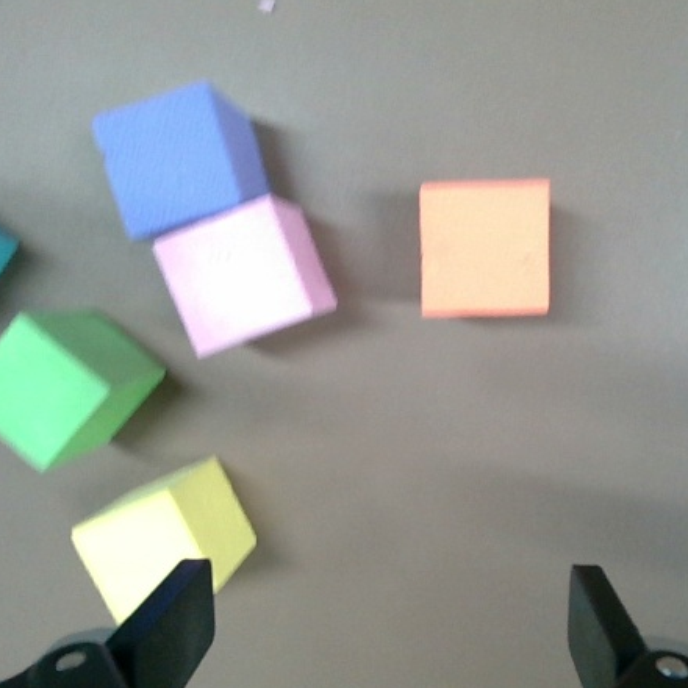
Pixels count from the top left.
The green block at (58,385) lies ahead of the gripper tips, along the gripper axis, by 14.7 cm.
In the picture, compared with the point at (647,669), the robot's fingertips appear higher.
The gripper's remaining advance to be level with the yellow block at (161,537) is 15.1 cm.
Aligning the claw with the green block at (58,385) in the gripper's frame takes 18.0 cm left and 4.0 cm up.
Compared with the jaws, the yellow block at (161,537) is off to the left.
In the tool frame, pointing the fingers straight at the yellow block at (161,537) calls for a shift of 13.2 cm left and 4.2 cm down.
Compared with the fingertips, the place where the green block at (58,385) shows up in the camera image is higher.
